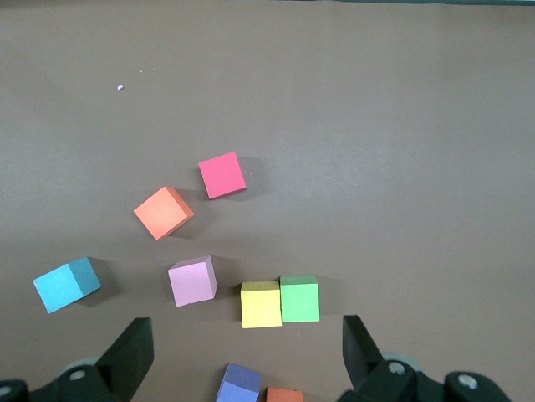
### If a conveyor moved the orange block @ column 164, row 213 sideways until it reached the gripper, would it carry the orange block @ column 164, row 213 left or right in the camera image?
Right.

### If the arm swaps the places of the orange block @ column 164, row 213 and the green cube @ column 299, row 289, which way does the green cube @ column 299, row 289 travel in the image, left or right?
Left.

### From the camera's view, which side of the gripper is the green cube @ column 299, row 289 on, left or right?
Right.

